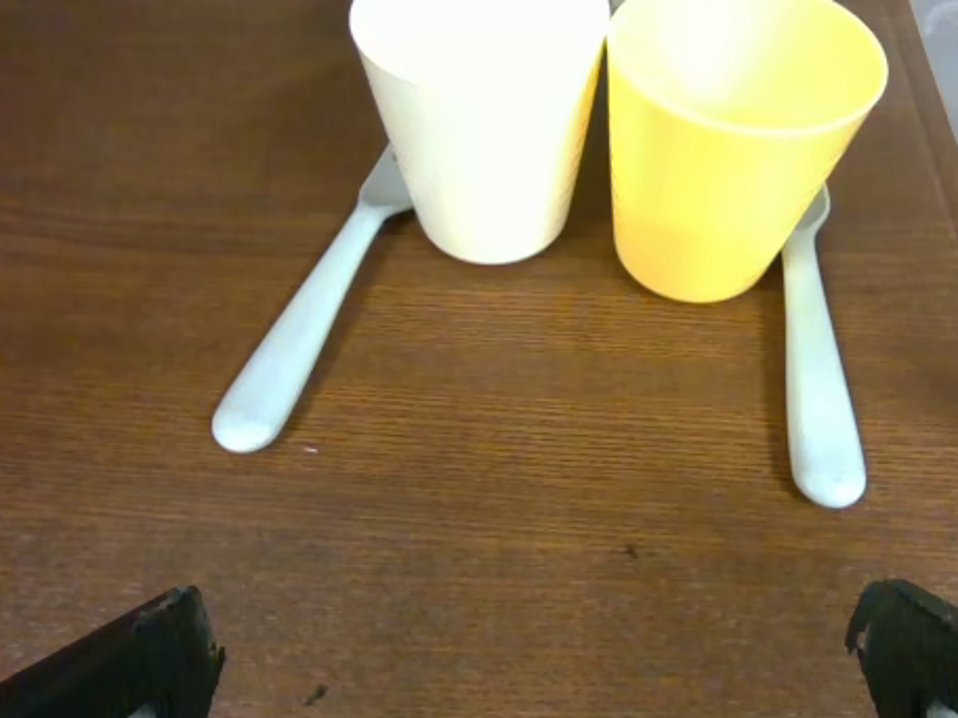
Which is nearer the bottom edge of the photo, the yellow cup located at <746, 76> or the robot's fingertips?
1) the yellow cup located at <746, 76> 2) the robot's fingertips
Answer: 2
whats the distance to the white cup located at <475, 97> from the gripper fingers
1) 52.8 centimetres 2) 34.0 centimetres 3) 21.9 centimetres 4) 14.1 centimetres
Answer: 4
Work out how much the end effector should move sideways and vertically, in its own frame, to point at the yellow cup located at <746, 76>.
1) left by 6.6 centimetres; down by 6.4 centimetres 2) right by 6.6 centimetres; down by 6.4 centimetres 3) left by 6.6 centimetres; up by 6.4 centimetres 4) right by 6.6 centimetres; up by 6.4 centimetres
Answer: 4
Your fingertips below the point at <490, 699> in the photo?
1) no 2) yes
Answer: 1
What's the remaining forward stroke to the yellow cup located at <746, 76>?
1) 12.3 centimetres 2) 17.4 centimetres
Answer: 2
